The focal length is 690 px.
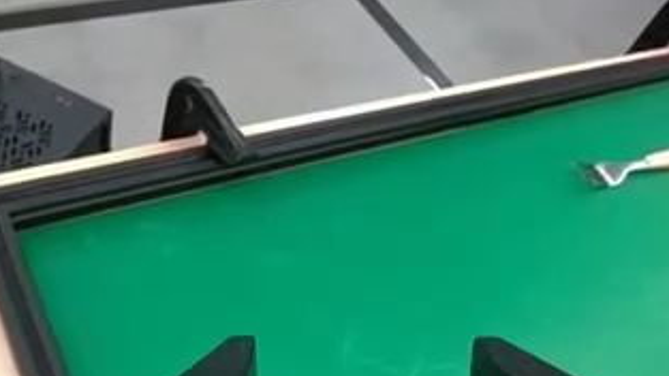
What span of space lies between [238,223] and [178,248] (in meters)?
0.044

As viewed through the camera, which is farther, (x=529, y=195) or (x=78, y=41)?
(x=78, y=41)

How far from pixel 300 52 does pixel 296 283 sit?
5.423ft

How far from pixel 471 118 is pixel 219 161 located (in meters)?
0.222

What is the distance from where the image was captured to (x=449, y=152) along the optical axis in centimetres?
54.4

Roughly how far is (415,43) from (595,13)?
0.859 meters

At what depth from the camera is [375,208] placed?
482 millimetres

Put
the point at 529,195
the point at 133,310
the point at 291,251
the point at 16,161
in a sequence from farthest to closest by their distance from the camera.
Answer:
the point at 16,161
the point at 529,195
the point at 291,251
the point at 133,310

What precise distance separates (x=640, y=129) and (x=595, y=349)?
264 mm

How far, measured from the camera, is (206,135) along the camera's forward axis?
458 millimetres

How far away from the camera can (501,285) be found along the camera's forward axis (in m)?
0.466

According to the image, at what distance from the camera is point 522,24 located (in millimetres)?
2454

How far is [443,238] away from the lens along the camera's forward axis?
480 mm

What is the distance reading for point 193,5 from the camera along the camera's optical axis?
2.033 metres

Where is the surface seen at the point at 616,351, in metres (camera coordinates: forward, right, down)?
(0.455, 0.185, 0.108)

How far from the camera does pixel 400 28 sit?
2231 millimetres

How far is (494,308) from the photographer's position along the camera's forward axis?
17.76 inches

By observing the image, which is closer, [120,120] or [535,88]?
[535,88]

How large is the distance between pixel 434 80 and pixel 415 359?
1.754 metres

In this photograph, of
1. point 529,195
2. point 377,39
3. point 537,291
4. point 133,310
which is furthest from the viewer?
point 377,39

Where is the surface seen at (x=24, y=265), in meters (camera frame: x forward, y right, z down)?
(0.359, -0.166, 0.042)

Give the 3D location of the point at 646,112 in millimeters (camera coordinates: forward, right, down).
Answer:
(657, 286, -68)

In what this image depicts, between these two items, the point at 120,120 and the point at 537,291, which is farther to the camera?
the point at 120,120
